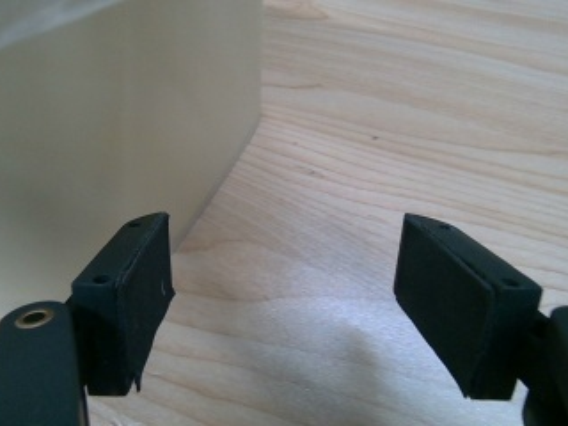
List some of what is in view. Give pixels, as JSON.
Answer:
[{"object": "tub", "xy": [70, 134]}]

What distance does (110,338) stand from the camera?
0.065 meters

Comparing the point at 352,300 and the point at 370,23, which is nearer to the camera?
the point at 352,300

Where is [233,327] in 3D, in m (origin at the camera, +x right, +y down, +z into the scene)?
(-0.017, 0.038, 0.127)

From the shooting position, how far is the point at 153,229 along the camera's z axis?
85mm

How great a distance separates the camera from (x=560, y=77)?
20.0cm

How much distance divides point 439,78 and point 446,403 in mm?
151

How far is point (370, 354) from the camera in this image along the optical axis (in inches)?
4.88

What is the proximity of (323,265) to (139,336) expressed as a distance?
0.263ft

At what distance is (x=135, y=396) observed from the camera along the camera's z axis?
11.5 cm

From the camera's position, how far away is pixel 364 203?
6.14 inches

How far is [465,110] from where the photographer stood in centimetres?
18.6

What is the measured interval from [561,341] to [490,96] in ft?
0.525

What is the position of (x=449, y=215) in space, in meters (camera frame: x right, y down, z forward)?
(0.063, 0.001, 0.153)

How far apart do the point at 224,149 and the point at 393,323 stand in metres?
0.093

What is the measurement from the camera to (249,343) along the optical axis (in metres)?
0.125

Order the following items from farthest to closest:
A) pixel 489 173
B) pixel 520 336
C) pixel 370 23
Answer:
pixel 370 23
pixel 489 173
pixel 520 336

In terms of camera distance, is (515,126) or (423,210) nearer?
(423,210)
